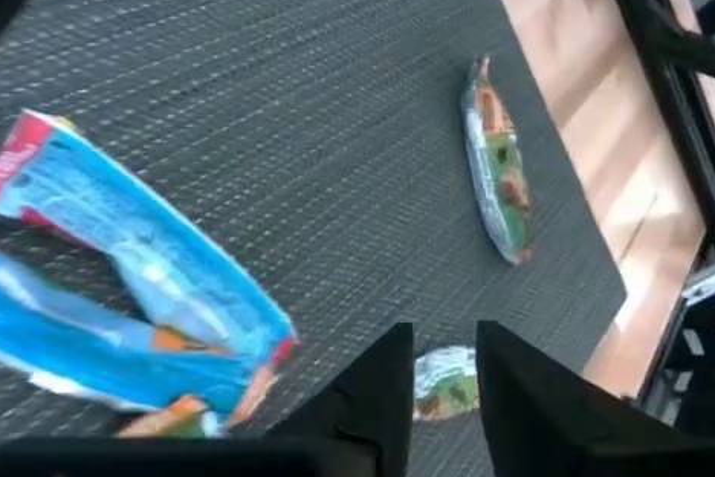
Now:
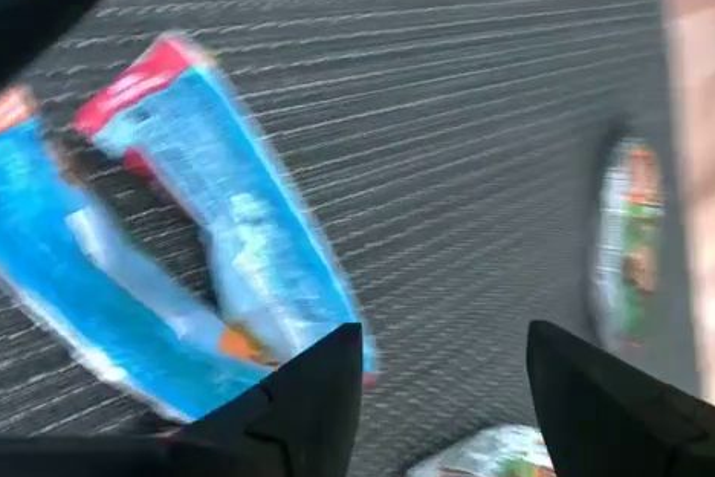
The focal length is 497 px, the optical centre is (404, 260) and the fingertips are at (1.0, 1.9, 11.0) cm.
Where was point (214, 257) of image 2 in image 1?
[124, 274]
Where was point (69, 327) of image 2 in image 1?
[18, 361]
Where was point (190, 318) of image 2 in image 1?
[121, 330]
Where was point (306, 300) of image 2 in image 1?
[214, 289]
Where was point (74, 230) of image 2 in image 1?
out of view
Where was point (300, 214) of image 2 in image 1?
[191, 223]
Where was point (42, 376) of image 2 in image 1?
[11, 411]
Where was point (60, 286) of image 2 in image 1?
[1, 330]
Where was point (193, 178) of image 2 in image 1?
[85, 217]
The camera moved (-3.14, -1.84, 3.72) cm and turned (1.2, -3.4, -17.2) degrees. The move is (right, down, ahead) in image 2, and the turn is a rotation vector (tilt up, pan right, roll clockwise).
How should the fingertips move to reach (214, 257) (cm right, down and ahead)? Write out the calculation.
Match in image 1: (124, 274)
Lens distortion: small
Corrected for the turn = (124, 274) rotated by (-1.2, 3.4, 17.2) degrees = (168, 207)
Parallax in y = 207 - 257 = -50 px
Pixels from centre = 207 - 260 = -53 px
Depth = (focal length * move down - pixels from centre * move ahead) / parallax = (497 * (-1.84) - (-53) * 3.72) / (-50) = (-914.48 - (-197.16)) / (-50) = -717.32 / (-50) = 14.3 cm
Right of the camera = (x - centre x) * depth / focal length = (214 - 404) * 14.3 / 497 = -5.5 cm
Down from the camera = (y - centre y) * depth / focal length = (257 - 260) * 14.3 / 497 = -0.1 cm
From the fingertips = (right, down, depth) - fingertips = (-5.5, -0.1, 14.3) - (1.0, 1.9, 11.0) = (-6.5, -2.0, 3.3) cm
Between the fingers? no
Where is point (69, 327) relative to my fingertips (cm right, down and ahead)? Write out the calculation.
Match in image 1: (18, 361)
Lens distortion: small
Corrected for the turn = (18, 361) rotated by (-1.2, 3.4, 17.2) degrees = (49, 257)
Parallax in y = 257 - 327 = -70 px
Pixels from centre = 257 - 260 = -3 px
Depth = (focal length * move down - pixels from centre * move ahead) / parallax = (497 * (-1.84) - (-3) * 3.72) / (-70) = (-914.48 - (-11.16)) / (-70) = -903.32 / (-70) = 12.9 cm
Right of the camera = (x - centre x) * depth / focal length = (69 - 404) * 12.9 / 497 = -8.7 cm
Down from the camera = (y - centre y) * depth / focal length = (327 - 260) * 12.9 / 497 = 1.7 cm
From the fingertips = (right, down, depth) - fingertips = (-8.7, 1.7, 12.9) - (1.0, 1.9, 11.0) = (-9.7, -0.2, 1.9) cm
Between the fingers? no
